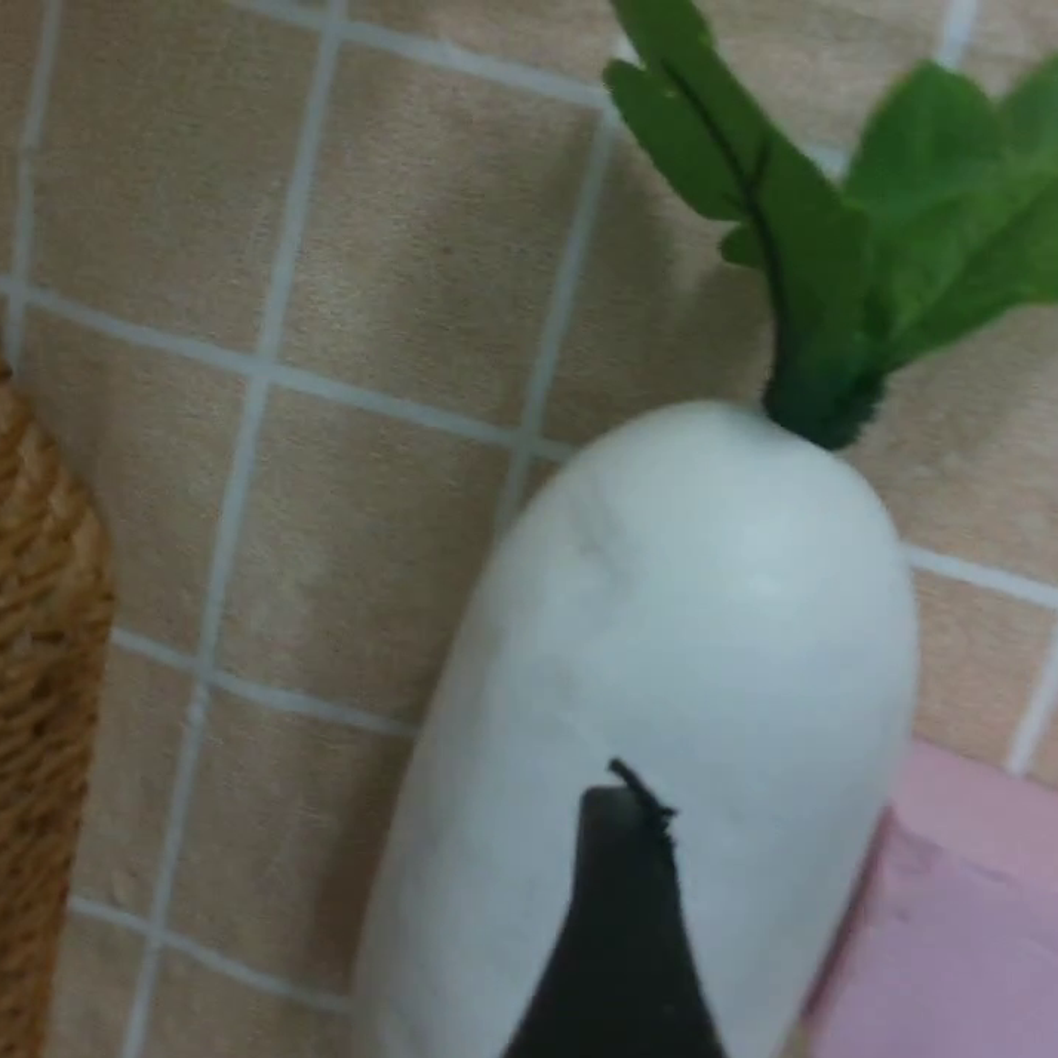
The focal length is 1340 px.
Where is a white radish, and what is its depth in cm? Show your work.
Location: (673, 666)
Opposite edges: (435, 693), (864, 852)
Size in pixels = √((864 - 435)² + (852 - 693)²) = 458 px
Real size ≈ 5.2 cm
Distance from the camera = focal length × real size / size in pixels = 1340 × 5.2 / 458 = 15.2 cm
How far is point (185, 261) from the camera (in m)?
0.193
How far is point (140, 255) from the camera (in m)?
0.194
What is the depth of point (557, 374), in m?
0.185
